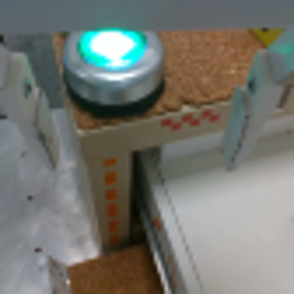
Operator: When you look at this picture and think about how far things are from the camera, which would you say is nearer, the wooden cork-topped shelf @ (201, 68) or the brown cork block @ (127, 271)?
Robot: the wooden cork-topped shelf
